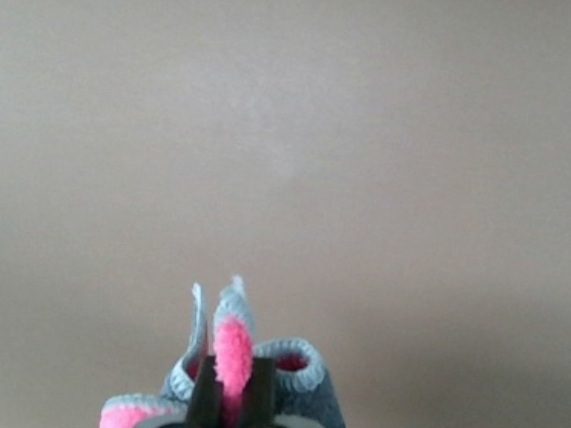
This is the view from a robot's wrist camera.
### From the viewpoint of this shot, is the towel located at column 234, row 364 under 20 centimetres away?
Yep.

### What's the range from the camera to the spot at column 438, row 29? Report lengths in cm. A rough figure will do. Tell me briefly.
The distance from the camera to the spot at column 438, row 29 is 42 centimetres.

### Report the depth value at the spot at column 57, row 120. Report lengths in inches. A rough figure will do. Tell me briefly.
From the lens, the spot at column 57, row 120 is about 19 inches away.

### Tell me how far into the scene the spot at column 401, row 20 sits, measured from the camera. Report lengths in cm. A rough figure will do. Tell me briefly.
From the lens, the spot at column 401, row 20 is about 43 centimetres away.

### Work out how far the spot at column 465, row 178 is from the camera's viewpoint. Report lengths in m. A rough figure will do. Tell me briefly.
The spot at column 465, row 178 has a depth from the camera of 0.42 metres.

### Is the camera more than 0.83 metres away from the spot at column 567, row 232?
Nope.

